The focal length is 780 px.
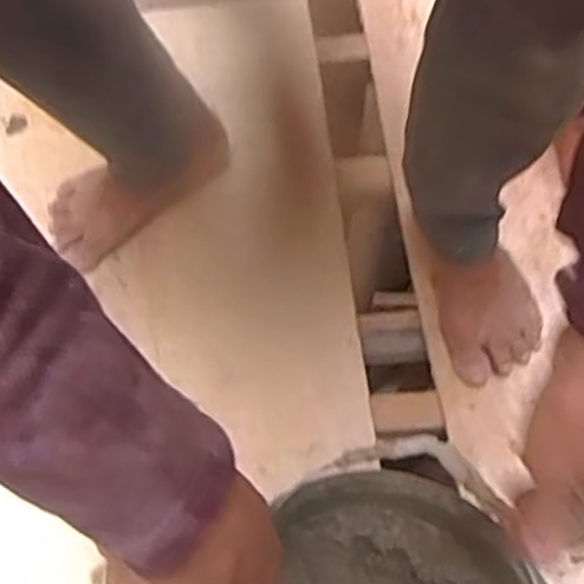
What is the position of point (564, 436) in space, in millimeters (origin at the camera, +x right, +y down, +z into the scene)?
(127, 69, 384)

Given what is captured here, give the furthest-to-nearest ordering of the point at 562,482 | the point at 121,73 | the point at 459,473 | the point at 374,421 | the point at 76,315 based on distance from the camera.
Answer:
the point at 374,421 → the point at 121,73 → the point at 459,473 → the point at 562,482 → the point at 76,315

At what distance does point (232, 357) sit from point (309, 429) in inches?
4.30

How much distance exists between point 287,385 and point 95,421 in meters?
0.520

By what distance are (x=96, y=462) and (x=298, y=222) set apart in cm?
61.4

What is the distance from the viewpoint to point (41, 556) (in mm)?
677

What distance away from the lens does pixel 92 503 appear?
274 mm

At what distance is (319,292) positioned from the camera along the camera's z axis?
0.828 m

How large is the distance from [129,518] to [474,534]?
0.365 meters

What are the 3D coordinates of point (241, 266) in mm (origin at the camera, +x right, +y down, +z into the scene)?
(-55, -26, 838)

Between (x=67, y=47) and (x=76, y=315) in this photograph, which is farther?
(x=67, y=47)

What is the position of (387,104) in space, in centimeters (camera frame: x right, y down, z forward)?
(10.8, -21.8, 95.6)

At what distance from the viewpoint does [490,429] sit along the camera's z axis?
2.526 ft

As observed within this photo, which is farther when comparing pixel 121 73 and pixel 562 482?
pixel 121 73

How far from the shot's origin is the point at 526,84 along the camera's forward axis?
0.545m

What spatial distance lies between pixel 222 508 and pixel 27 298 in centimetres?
11.9

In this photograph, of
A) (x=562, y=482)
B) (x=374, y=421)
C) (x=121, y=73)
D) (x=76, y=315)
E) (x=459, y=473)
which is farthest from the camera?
(x=374, y=421)

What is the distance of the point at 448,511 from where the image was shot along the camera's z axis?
1.887 feet

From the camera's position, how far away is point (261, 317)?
32.20 inches

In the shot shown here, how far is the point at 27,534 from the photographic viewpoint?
0.684m

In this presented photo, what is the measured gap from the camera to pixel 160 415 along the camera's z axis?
11.26 inches

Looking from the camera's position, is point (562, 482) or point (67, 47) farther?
point (67, 47)

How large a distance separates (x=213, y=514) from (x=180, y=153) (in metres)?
0.538
